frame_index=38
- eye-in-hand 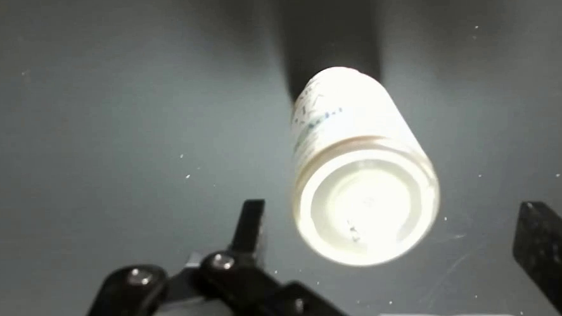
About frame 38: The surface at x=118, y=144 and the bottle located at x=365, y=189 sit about 0.160 m from each other.
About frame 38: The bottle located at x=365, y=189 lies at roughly 0.151 m from the camera.
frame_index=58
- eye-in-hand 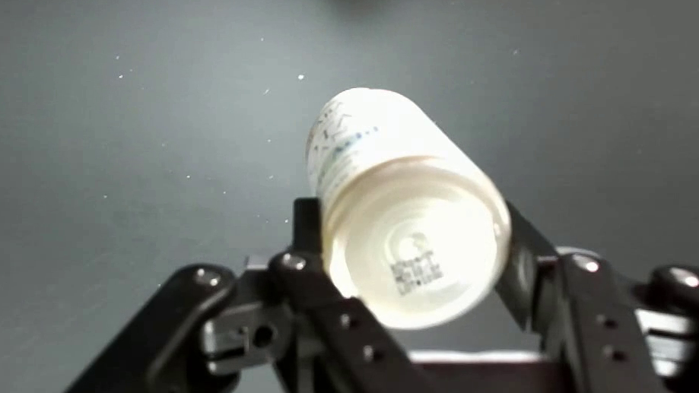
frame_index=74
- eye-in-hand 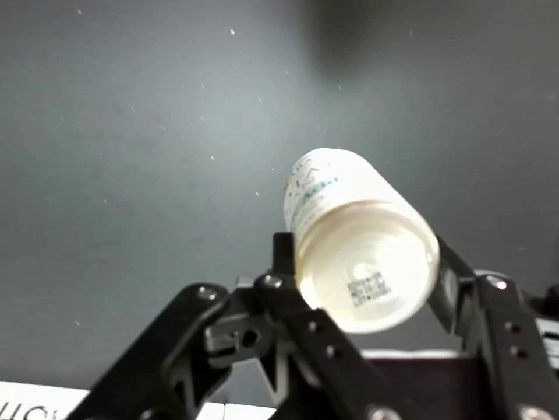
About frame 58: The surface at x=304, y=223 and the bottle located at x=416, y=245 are 0.030 m apart.
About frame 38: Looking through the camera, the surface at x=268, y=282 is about 0.104 m away.
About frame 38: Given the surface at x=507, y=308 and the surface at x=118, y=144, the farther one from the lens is the surface at x=507, y=308.
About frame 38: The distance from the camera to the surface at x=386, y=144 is 0.149 m.
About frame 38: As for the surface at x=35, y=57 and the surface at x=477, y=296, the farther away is the surface at x=477, y=296.
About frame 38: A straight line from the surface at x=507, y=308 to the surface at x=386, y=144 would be 0.229 m long.
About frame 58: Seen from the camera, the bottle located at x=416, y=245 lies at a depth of 0.150 m.
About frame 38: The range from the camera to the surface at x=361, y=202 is 0.153 m.
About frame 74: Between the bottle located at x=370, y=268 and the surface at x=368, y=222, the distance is 0.016 m.
